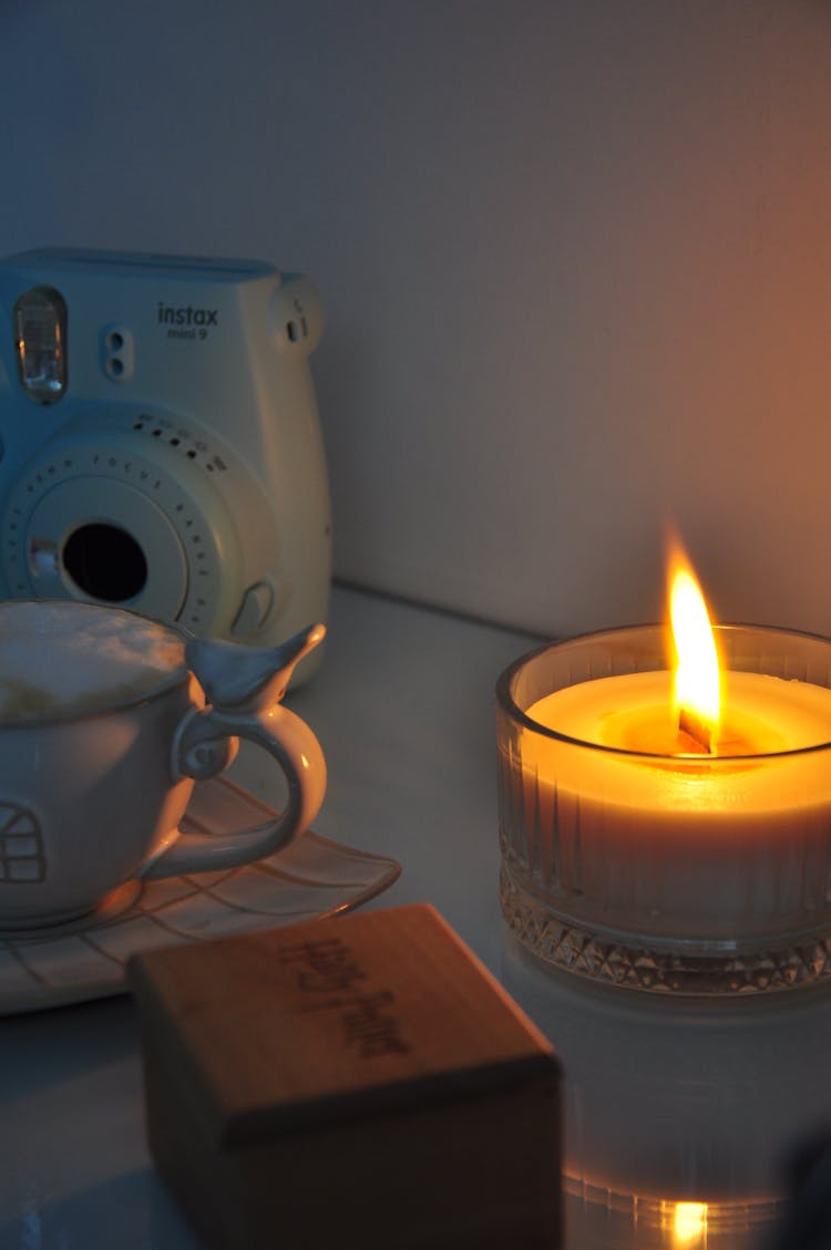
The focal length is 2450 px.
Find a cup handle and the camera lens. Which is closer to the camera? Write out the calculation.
Cup handle: pixel (212, 756), depth ≈ 47.0 cm
Camera lens: pixel (105, 562), depth ≈ 60.1 cm
Comparison: 47.0 < 60.1
Answer: cup handle
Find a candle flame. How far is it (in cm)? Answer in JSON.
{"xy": [693, 657], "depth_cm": 48.5}
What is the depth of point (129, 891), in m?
0.49
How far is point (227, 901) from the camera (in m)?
0.49
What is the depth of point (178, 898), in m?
0.49
